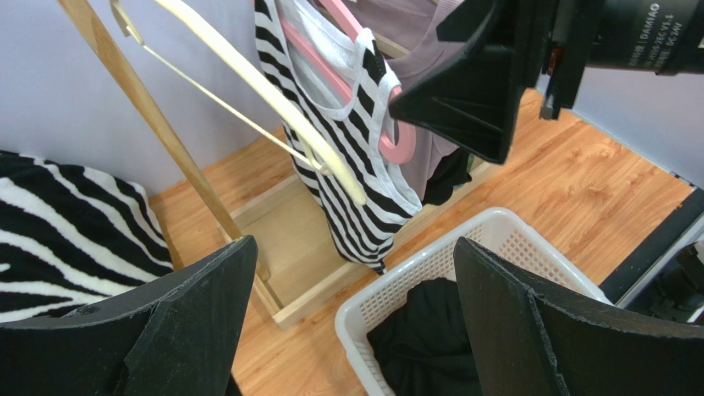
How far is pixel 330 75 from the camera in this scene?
0.389 metres

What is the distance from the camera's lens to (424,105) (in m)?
0.208

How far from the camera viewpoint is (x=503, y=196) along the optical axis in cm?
73.4

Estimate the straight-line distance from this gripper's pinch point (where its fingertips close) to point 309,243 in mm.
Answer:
556

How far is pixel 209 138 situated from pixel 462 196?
1.813ft

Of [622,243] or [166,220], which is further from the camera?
[166,220]

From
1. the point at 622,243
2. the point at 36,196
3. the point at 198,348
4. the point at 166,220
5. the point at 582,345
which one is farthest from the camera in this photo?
the point at 166,220

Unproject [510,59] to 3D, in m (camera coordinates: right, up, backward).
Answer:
(0.069, 0.064, -0.159)

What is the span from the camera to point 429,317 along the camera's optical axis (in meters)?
0.531

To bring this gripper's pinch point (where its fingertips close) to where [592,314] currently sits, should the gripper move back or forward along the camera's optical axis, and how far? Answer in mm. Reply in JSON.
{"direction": "back", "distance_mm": 77}

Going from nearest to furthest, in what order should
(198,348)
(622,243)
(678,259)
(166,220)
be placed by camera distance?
(198,348) < (678,259) < (622,243) < (166,220)

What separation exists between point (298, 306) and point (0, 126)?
528mm

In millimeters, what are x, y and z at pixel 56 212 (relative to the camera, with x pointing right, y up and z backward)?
(-424, -15, -498)

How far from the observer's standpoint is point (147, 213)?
66.4 cm

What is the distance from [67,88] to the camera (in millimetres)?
552

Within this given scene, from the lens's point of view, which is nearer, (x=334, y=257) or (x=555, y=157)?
(x=334, y=257)

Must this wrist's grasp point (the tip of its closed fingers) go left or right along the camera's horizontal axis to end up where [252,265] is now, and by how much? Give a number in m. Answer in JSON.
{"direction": "left", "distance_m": 0.042}

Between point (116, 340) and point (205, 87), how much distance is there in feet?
2.362

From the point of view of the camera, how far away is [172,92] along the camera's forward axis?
659 millimetres

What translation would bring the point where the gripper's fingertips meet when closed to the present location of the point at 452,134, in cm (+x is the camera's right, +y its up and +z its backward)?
(5.7, 5.9, -6.2)

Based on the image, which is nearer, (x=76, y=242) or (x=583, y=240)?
(x=76, y=242)

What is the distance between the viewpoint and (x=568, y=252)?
660 mm

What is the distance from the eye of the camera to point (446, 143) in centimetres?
46.9

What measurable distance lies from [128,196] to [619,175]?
0.974 meters

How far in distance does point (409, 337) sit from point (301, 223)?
314 millimetres

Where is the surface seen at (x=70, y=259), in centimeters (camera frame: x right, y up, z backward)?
(-38.5, -7.8, -47.4)

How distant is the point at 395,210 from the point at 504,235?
0.979 ft
